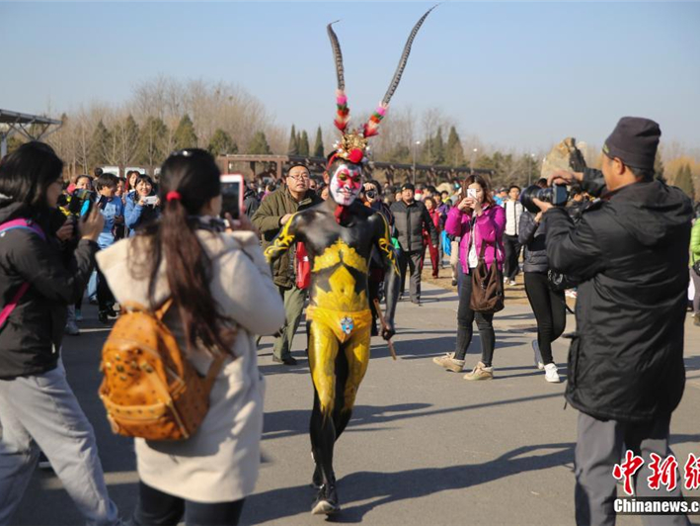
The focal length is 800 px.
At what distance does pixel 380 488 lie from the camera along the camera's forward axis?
522 centimetres

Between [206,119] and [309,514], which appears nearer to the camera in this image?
[309,514]

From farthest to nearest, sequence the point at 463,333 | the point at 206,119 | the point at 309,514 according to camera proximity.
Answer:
the point at 206,119, the point at 463,333, the point at 309,514

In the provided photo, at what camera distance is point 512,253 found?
58.3 ft

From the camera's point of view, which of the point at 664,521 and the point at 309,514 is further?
the point at 309,514

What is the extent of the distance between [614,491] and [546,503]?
1296mm

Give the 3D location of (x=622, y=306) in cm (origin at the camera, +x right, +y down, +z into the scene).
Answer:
(128, 21, 372)

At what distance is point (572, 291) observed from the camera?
16161 millimetres

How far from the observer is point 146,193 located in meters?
10.7

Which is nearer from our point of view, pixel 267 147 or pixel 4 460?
pixel 4 460

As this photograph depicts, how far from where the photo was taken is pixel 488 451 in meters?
6.05

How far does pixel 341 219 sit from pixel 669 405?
232cm

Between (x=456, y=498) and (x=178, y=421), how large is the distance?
278 centimetres

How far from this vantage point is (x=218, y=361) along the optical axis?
286 cm

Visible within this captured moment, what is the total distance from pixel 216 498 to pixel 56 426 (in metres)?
1.38

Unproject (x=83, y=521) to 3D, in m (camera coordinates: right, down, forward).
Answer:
(-1.51, 1.47, 4.55)

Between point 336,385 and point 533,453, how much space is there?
194cm

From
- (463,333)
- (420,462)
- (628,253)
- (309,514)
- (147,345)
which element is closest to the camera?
(147,345)

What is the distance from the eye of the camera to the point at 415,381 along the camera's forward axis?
8388 millimetres

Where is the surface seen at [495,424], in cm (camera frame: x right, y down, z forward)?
(124, 138, 678)

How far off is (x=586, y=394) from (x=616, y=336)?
0.32m

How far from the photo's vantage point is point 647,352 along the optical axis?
372 centimetres

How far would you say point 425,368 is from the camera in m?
9.08
